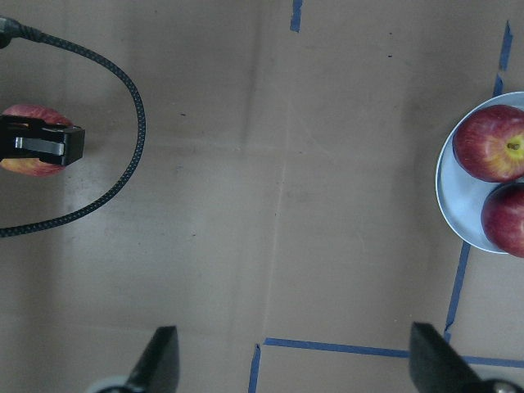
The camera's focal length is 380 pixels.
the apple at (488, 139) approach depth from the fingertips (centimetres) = 22.4
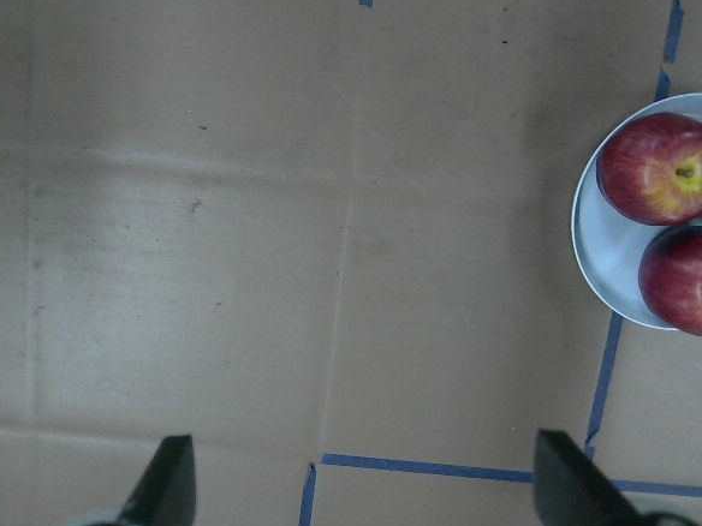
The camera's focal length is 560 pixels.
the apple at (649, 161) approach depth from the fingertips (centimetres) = 22.7
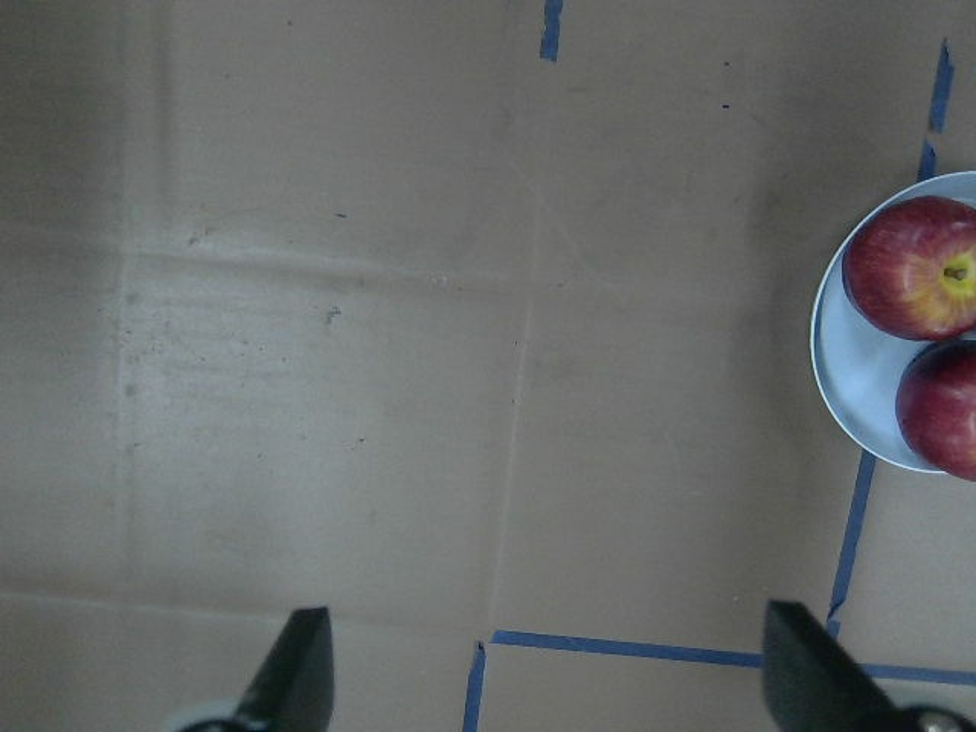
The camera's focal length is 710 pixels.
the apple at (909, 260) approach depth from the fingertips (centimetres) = 22.5
